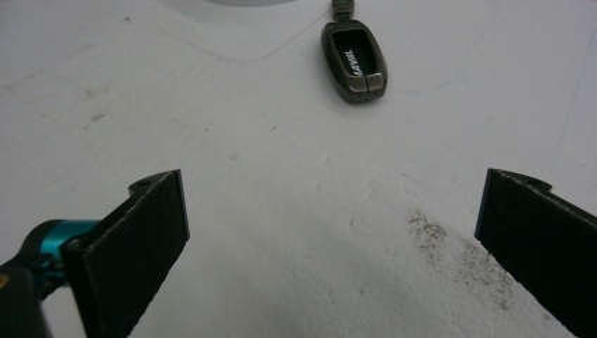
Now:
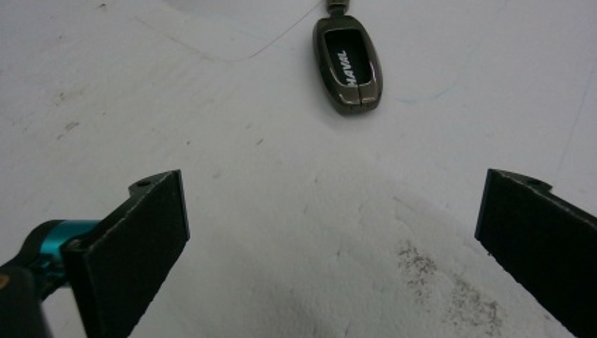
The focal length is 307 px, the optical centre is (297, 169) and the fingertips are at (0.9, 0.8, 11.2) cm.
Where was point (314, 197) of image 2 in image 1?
[326, 174]
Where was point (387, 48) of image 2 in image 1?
[391, 48]
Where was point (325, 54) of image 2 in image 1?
[334, 50]
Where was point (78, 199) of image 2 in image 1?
[102, 179]
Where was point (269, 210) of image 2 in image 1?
[284, 186]
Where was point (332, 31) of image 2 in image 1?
[339, 32]
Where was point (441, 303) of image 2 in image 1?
[452, 265]
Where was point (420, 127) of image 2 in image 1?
[424, 113]
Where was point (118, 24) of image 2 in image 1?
[141, 33]
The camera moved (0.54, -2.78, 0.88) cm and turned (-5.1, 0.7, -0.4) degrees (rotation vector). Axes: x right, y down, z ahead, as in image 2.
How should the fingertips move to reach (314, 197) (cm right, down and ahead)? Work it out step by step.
Match in image 1: (326, 174)
Lens distortion: small
Corrected for the turn = (326, 174) rotated by (5.1, -0.7, 0.4) degrees = (322, 147)
Shift in y = 147 - 197 = -50 px
Pixels from centre = 147 - 169 = -22 px
Depth = (focal length · move down - pixels from centre · move ahead) / shift = (307 · (-2.78) - (-22) · 0.88) / (-50) = (-853.46 - (-19.36)) / (-50) = -834.1 / (-50) = 16.7 cm
Right of the camera = (x - centre x) · depth / focal length = (314 - 297) · 16.7 / 307 = 0.9 cm
Down from the camera = (y - centre y) · depth / focal length = (197 - 169) · 16.7 / 307 = 1.5 cm
From the fingertips = (right, down, depth) - fingertips = (0.9, 1.5, 16.7) - (0.9, 0.8, 11.2) = (0.0, 0.7, 5.5) cm
Between the fingers? no
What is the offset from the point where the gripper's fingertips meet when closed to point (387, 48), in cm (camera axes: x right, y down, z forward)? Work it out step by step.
Match in image 1: (391, 48)
Lens distortion: small
Corrected for the turn = (391, 48) rotated by (5.1, -0.7, 0.4) degrees = (392, 16)
Shift in y = 16 - 48 = -32 px
Pixels from centre = 16 - 169 = -153 px
Depth = (focal length · move down - pixels from centre · move ahead) / shift = (307 · (-2.78) - (-153) · 0.88) / (-32) = (-853.46 - (-134.64)) / (-32) = -718.82 / (-32) = 22.5 cm
Right of the camera ≈ 6.7 cm
Down from the camera ≈ -8.9 cm
From the fingertips = (right, down, depth) - fingertips = (6.7, -8.9, 22.5) - (0.9, 0.8, 11.2) = (5.8, -9.7, 11.3) cm
Between the fingers? no
